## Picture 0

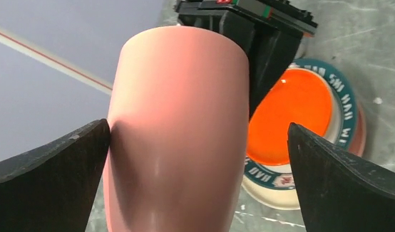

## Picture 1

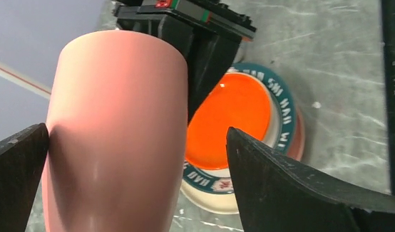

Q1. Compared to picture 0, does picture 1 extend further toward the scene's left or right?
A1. right

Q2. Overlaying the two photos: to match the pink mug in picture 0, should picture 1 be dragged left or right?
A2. right

